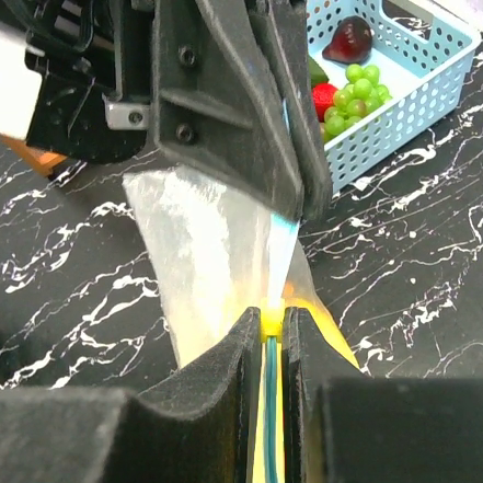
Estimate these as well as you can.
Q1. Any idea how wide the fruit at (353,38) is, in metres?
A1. Roughly 0.05 m.

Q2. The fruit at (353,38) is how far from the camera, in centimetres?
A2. I'd say 50 cm.

